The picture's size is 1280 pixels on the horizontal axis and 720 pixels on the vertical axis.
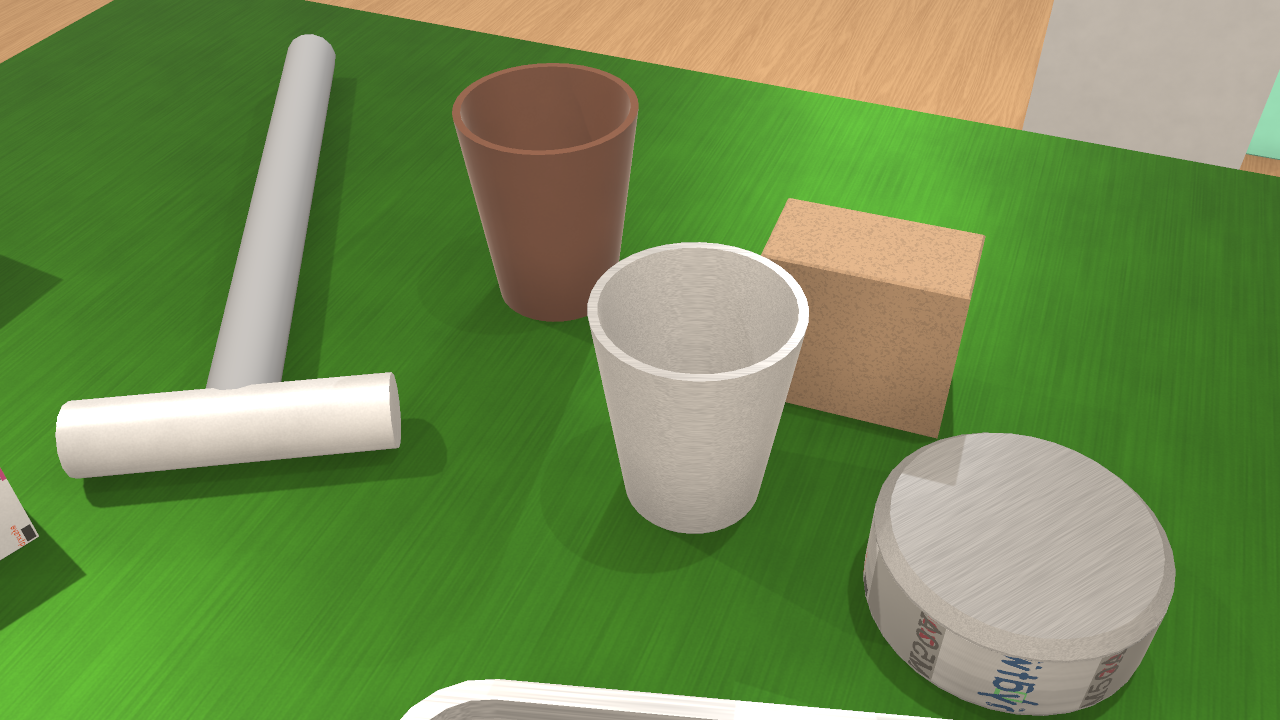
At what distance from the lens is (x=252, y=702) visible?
32.3cm

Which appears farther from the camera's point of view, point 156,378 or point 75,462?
point 156,378

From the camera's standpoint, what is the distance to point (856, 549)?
0.363 metres

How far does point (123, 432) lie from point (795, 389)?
23.3cm

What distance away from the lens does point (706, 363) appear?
381 mm

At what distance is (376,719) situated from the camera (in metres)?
0.319

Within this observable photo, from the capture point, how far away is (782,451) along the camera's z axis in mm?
396

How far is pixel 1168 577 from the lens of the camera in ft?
1.026

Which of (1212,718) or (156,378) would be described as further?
(156,378)

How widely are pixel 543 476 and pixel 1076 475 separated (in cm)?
17.3

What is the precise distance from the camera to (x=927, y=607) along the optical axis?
308mm

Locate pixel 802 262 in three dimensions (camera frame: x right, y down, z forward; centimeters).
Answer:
(5.4, -3.3, 37.2)

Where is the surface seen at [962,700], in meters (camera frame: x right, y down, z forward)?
(0.093, 0.098, 0.322)

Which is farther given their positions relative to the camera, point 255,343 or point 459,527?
point 255,343

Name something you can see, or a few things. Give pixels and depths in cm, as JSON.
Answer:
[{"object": "hammer", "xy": [249, 335], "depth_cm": 40.7}]

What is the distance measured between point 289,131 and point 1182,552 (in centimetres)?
40.8

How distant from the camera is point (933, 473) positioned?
1.117 ft

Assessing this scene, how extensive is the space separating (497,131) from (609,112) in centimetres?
4.5
